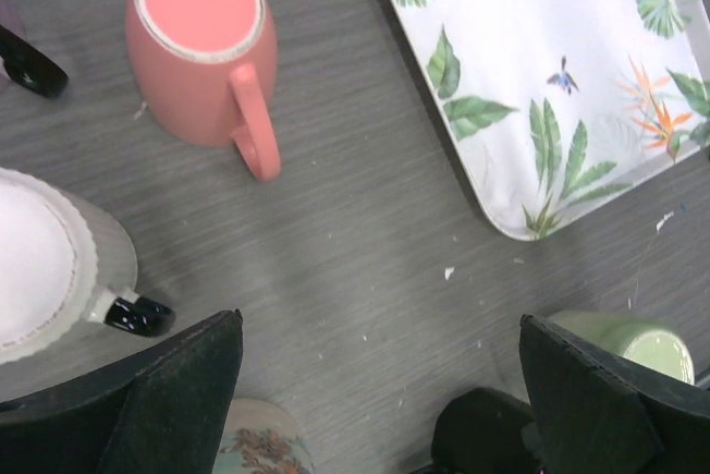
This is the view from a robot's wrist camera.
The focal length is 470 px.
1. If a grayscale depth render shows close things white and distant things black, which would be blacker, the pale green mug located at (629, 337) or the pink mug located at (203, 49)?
the pale green mug
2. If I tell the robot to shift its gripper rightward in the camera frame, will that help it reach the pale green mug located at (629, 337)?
yes
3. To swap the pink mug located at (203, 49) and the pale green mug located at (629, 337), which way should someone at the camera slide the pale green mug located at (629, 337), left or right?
left
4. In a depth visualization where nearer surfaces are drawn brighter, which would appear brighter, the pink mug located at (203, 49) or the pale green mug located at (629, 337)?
the pink mug
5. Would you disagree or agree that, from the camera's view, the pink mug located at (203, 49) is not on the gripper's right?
agree
